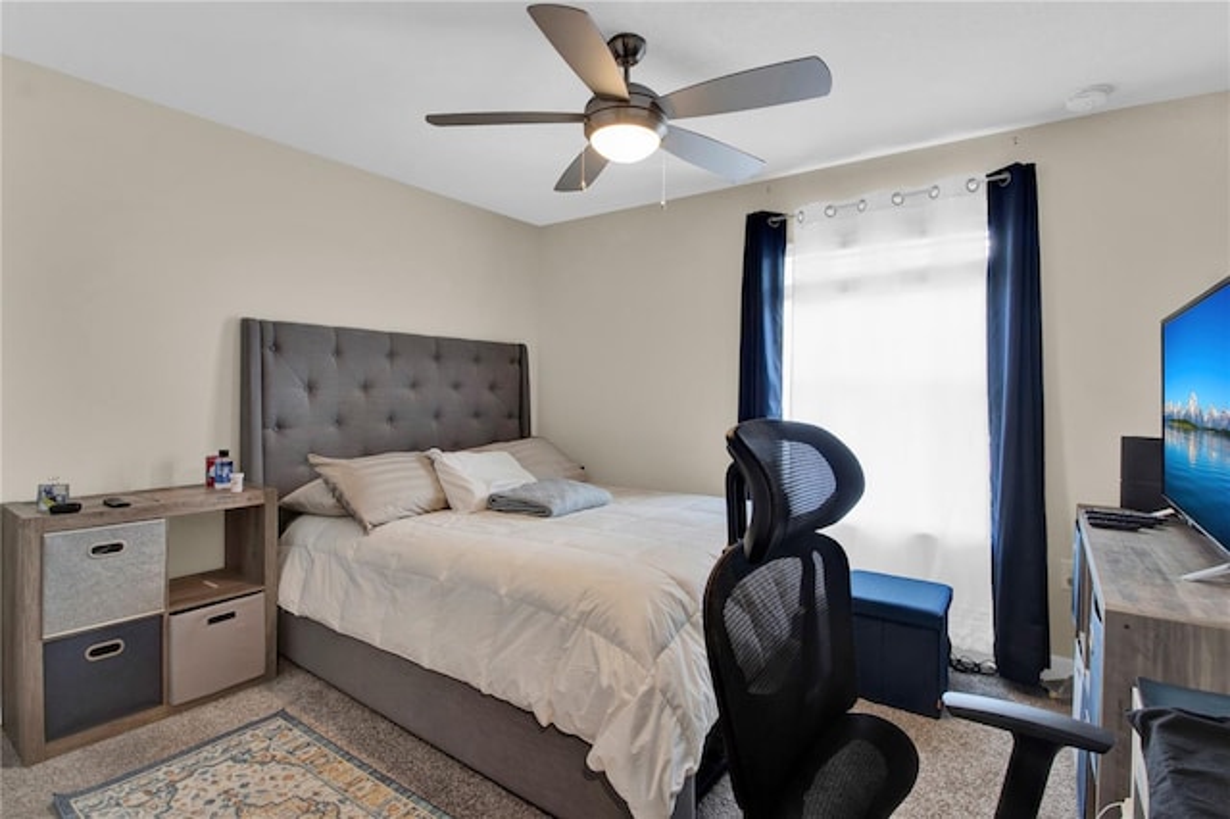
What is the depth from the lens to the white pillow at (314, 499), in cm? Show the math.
Opposite edges: (279, 501), (348, 511)
Actual span across the line of sight ≈ 32.2 cm
Span in the image = sqrt((348 - 279)^2 + (511 - 501)^2) = 70 px
Focal length ≈ 600 px
Distance from the camera = focal length * actual span / span in the image = 600 * 32.2 / 70 = 276.0 cm
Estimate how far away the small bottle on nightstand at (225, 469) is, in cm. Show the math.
Opposite edges: (223, 449), (223, 488)
Actual span across the line of sight ≈ 16.9 cm
Span in the image = 488 - 449 = 39 px
Distance from the camera = focal length * actual span / span in the image = 600 * 16.9 / 39 = 260.0 cm
